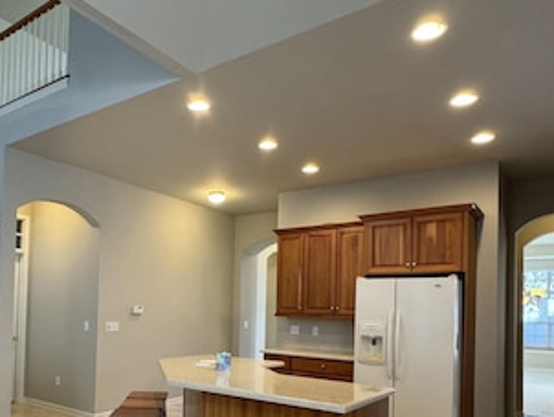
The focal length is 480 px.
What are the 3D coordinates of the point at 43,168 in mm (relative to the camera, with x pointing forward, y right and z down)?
(4878, -2489, -432)

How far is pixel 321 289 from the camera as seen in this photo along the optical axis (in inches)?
222

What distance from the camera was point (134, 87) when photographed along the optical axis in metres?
3.66

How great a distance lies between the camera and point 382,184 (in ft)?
19.0

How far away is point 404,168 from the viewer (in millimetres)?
5464

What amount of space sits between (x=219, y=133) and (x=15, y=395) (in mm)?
4623

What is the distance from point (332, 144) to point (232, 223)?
3.45 metres

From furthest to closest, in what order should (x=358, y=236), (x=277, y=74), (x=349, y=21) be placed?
(x=358, y=236)
(x=277, y=74)
(x=349, y=21)

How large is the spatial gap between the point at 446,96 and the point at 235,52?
1576 millimetres

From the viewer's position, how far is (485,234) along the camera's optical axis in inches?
204

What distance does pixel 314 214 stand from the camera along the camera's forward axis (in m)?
6.09

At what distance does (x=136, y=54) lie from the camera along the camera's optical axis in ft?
12.2

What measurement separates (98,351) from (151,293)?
1.13 meters

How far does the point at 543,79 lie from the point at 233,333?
205 inches

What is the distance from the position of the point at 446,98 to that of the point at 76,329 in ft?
14.6

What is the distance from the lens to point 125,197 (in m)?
5.84

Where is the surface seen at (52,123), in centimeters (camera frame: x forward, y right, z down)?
(415, -200, -74)

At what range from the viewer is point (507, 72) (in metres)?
3.59

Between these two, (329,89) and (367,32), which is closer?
(367,32)

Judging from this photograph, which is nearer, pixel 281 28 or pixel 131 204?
pixel 281 28

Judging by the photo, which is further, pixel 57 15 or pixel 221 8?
pixel 57 15

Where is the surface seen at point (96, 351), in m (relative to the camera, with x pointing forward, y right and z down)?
(5.13, -2.11, 1.65)

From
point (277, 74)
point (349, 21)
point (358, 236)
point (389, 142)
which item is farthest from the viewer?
point (358, 236)
